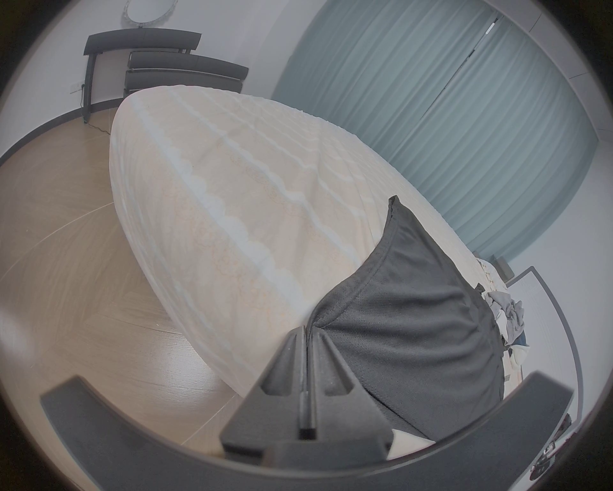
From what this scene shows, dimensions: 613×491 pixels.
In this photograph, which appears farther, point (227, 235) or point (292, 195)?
point (292, 195)

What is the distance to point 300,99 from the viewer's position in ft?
5.010

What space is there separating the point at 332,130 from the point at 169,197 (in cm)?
77.8

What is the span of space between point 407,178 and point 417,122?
532 millimetres

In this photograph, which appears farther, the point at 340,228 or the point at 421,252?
the point at 421,252

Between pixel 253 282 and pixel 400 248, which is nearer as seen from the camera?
pixel 253 282

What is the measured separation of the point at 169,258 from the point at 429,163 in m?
1.794

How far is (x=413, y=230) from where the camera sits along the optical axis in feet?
1.000

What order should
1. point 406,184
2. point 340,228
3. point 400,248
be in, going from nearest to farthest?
point 340,228 → point 400,248 → point 406,184

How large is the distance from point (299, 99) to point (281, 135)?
1.950m

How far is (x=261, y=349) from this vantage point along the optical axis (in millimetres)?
96

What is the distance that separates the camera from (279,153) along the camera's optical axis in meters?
0.217

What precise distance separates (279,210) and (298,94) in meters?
2.197

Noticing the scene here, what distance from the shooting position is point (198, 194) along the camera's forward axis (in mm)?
117

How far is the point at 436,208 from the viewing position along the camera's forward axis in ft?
4.367

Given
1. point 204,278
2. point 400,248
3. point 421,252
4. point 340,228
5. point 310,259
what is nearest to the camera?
point 204,278

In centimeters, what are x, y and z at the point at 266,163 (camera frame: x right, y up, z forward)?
(-4.7, 9.9, 18.4)

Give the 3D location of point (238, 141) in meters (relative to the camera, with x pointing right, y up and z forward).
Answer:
(-0.089, 0.138, 0.188)

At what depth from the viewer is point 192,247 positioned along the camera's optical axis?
10.6cm

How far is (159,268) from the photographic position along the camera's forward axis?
131 mm

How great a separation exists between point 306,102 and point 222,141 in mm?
2012

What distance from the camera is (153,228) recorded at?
0.117 metres

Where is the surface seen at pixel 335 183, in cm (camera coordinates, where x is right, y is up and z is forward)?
(4.6, 9.7, 24.7)
